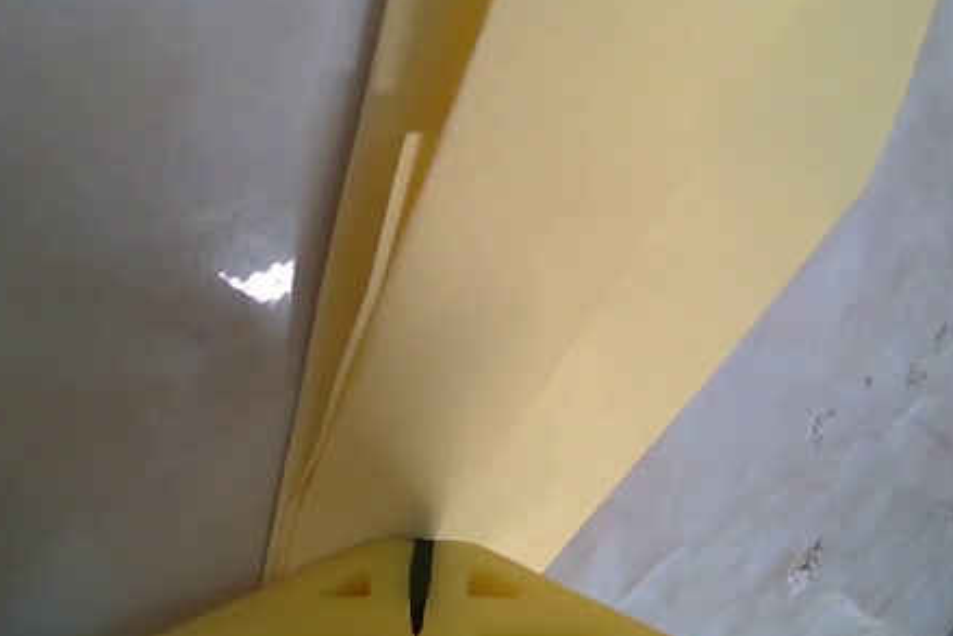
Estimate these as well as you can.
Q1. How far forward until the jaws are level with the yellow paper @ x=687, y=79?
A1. The yellow paper @ x=687, y=79: 2.4 centimetres.

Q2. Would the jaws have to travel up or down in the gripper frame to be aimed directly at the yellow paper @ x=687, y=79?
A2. You'd move up.

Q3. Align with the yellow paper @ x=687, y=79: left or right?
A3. The answer is right.

